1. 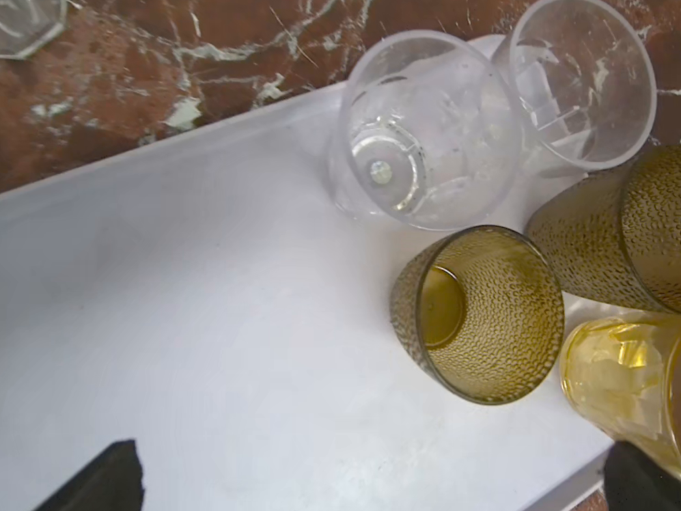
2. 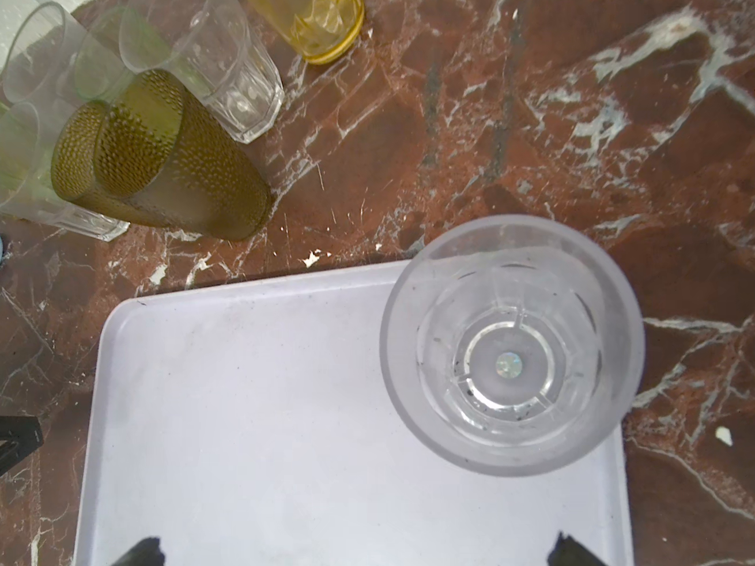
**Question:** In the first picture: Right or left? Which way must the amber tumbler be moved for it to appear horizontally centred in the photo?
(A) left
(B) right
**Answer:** A

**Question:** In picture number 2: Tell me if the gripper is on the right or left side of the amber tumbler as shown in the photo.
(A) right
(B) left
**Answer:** A

